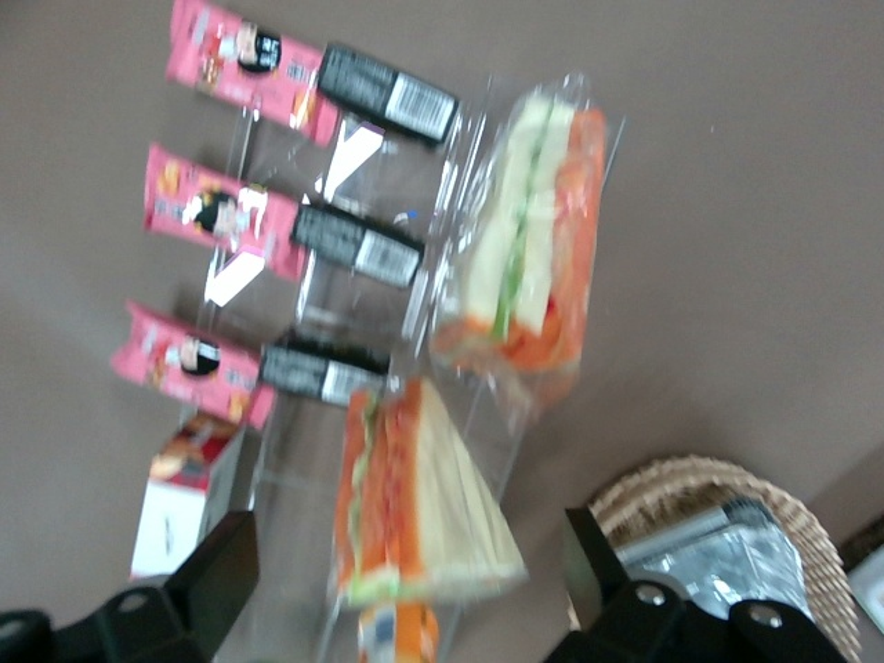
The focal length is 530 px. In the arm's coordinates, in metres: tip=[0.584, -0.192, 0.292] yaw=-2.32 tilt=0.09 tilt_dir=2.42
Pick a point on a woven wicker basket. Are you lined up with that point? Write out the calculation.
Woven wicker basket: pixel (667, 491)
Going straight down, the gripper lands at: (437, 317)
Offset right in the image ≈ 0.185 m
Offset up in the image ≈ -0.135 m
Image right, in the arm's axes = (cos(yaw), sin(yaw)) = (cos(-2.32), sin(-2.32)) = (-0.681, -0.732)
Image up, in the arm's axes = (-sin(yaw), cos(yaw)) = (0.732, -0.681)
Move = offset right × image right + offset up × image up = 0.185 × (-0.681, -0.732) + (-0.135) × (0.732, -0.681) = (-0.225, -0.043) m
New position = tip + move = (0.584, -0.192) + (-0.225, -0.043) = (0.359, -0.235) m
Length of the move = √((-0.225)² + (-0.043)²) = 0.229 m
Lined up (within 0.02 m)? 0.229 ≥ 0.02, so no
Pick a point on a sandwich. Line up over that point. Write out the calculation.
Sandwich: pixel (421, 532)
Going straight down, the gripper lands at: (437, 317)
Offset right in the image ≈ -0.002 m
Offset up in the image ≈ -0.042 m
Image right, in the arm's axes = (cos(yaw), sin(yaw)) = (cos(-2.32), sin(-2.32)) = (-0.681, -0.732)
Image up, in the arm's axes = (-sin(yaw), cos(yaw)) = (0.732, -0.681)
Move = offset right × image right + offset up × image up = -0.002 × (-0.681, -0.732) + (-0.042) × (0.732, -0.681) = (-0.029, 0.030) m
New position = tip + move = (0.584, -0.192) + (-0.029, 0.030) = (0.555, -0.162) m
Length of the move = √((-0.029)² + 0.030²) = 0.042 m
Lined up to begin with (within 0.02 m)? 0.042 ≥ 0.02, so no
